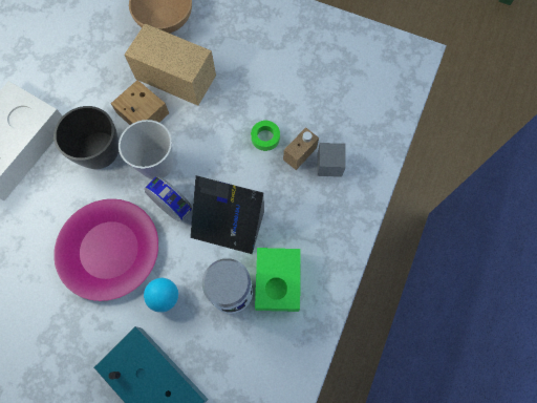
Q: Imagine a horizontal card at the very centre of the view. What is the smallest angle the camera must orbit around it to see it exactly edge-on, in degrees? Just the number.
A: 72
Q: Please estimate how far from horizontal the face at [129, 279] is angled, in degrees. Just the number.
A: 20
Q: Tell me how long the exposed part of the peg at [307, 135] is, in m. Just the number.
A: 0.01
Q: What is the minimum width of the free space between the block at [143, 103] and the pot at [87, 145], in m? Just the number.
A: 0.03
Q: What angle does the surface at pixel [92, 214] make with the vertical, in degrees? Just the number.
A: 71
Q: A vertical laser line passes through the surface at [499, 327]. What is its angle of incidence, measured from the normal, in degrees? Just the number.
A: 90
